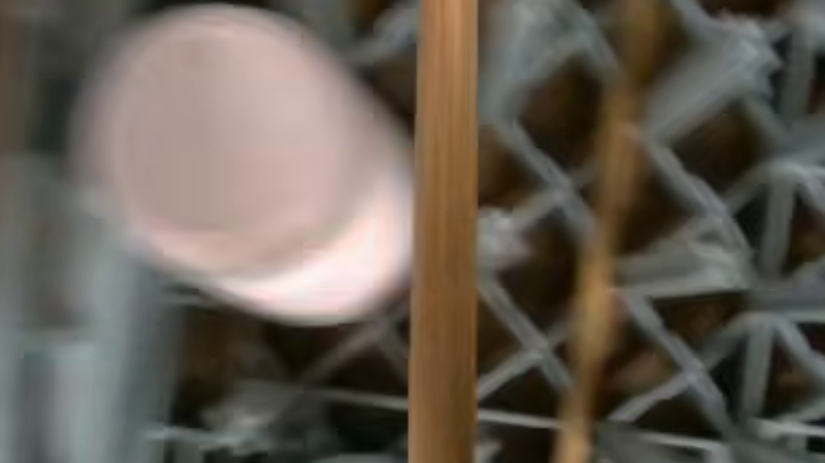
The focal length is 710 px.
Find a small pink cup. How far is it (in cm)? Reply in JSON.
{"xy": [241, 153], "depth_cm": 14.8}
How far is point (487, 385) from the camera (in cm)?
24.9
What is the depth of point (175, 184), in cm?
15.0
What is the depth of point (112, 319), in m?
0.194
